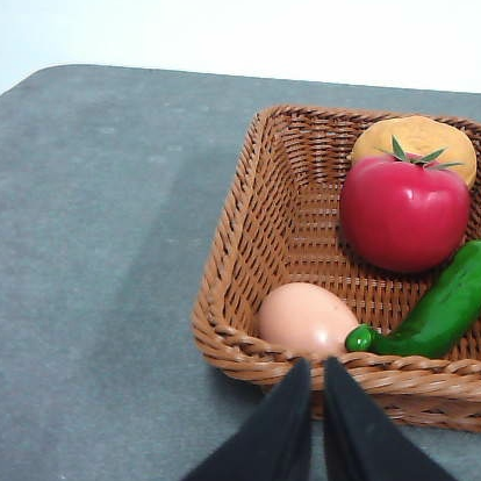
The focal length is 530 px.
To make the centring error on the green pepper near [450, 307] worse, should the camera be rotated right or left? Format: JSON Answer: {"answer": "left"}
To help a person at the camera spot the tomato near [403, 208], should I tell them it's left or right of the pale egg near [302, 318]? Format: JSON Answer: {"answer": "right"}
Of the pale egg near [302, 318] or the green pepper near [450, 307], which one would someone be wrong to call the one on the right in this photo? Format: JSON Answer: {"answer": "the pale egg"}
